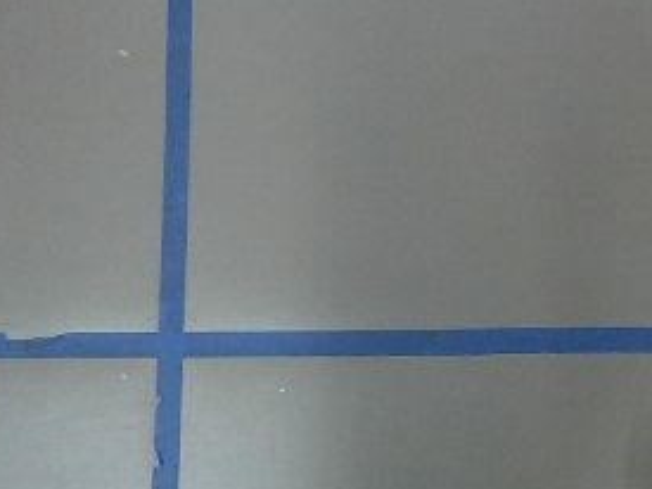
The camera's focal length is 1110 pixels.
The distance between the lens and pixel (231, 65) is 43.8 centimeters.
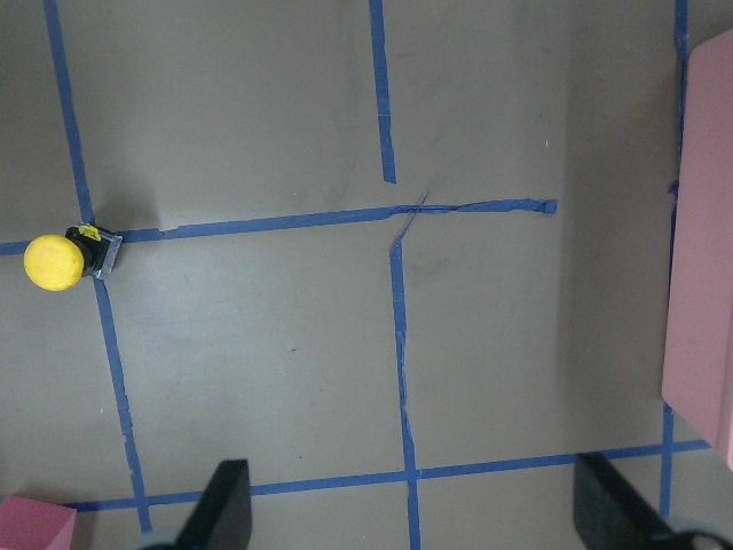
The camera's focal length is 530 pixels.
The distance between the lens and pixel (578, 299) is 45.0 centimeters.
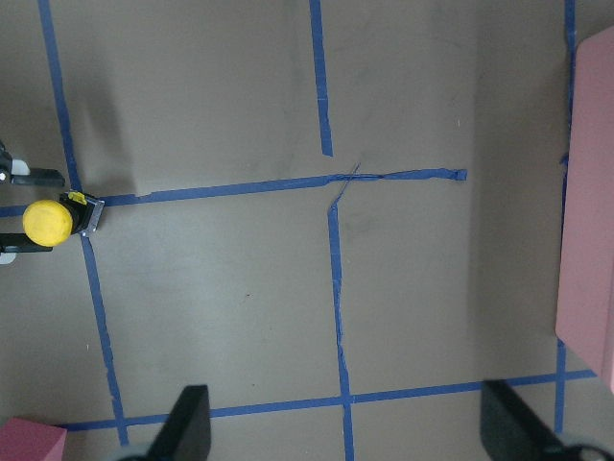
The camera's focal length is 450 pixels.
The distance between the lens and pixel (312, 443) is 48.6 centimeters.
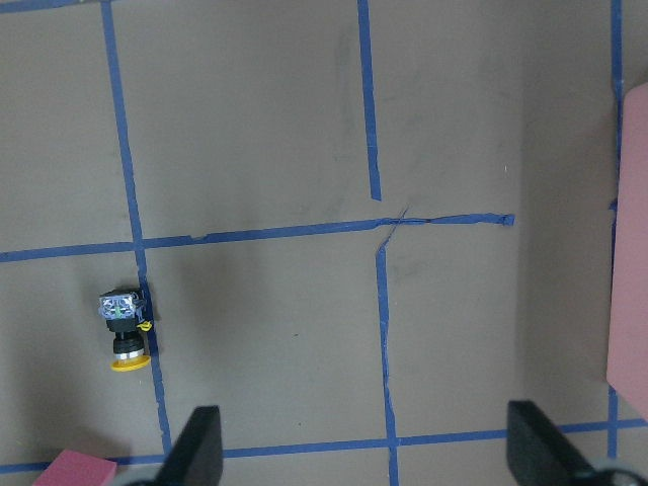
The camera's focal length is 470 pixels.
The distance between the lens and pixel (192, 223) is 47.0 centimeters.
